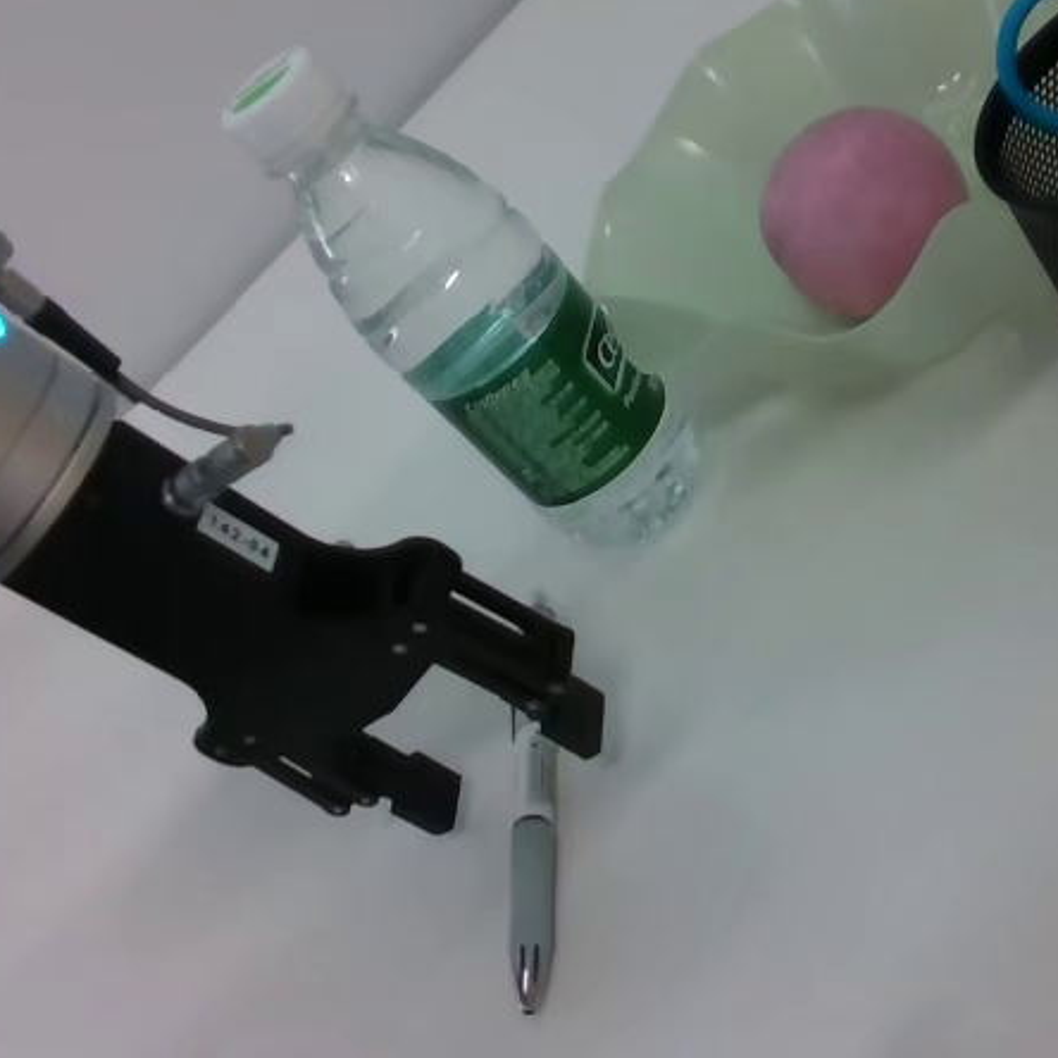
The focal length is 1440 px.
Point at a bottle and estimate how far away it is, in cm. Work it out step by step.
Location: (446, 282)
Endpoints: (247, 83), (677, 513)
Size in the image = √((677 - 247)² + (513 - 83)²) = 608 px
True size ≈ 18.0 cm
Depth = focal length × true size / size in the image = 1440 × 18.0 / 608 = 42.6 cm
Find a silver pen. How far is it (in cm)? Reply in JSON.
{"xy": [532, 913], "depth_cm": 38.2}
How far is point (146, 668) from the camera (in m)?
0.615
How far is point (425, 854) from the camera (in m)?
0.432
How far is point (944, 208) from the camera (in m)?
0.439
